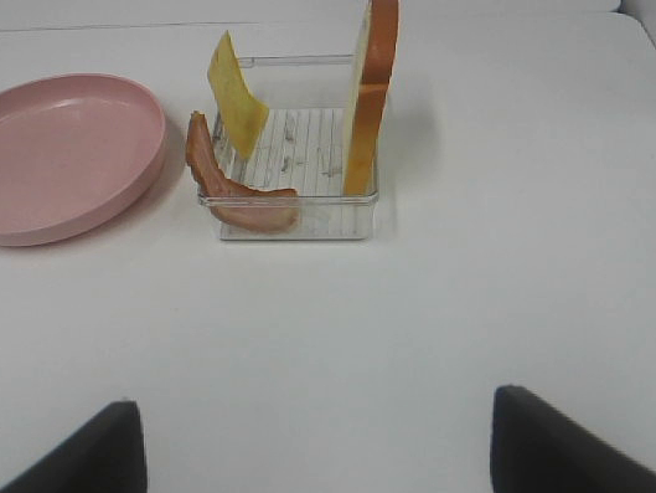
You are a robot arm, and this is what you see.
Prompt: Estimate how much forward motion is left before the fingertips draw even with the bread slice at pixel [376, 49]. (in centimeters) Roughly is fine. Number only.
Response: 34

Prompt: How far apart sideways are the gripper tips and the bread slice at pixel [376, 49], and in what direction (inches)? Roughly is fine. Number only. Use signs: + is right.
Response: +2

